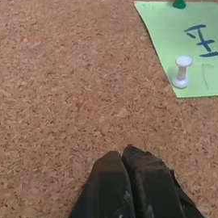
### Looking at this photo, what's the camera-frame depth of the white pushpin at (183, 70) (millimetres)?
134 millimetres

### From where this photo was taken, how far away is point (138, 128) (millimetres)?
120 millimetres

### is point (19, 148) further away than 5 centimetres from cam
yep

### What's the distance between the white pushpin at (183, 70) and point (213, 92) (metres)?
0.017 metres

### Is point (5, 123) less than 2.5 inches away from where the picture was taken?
nope

